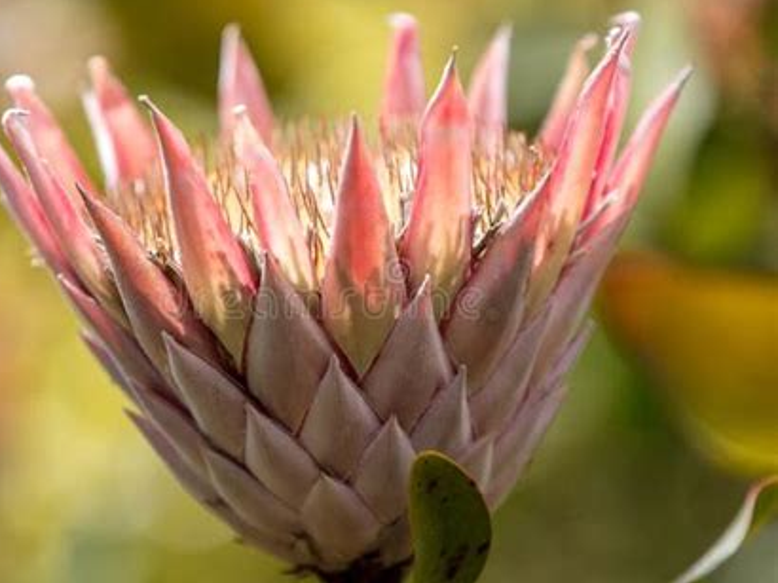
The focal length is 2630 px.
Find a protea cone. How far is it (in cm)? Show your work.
Location: (334, 278)
Endpoints: (73, 300), (613, 244)
Span in pixels = sqrt((613 - 73)^2 + (300 - 244)^2) = 543 px
True span ≈ 12.2 cm
Distance = focal length * true span / span in pixels = 2630 * 12.2 / 543 = 59.1 cm
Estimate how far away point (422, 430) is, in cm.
58.7
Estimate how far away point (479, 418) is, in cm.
59.7
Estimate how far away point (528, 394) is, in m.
0.610
